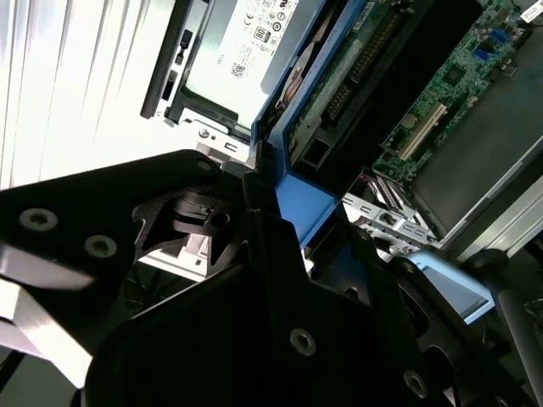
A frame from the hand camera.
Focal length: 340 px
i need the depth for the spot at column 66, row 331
around 62 mm
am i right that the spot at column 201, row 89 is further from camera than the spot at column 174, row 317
yes
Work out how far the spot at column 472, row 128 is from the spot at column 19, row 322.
around 478 mm
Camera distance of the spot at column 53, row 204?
around 71 mm
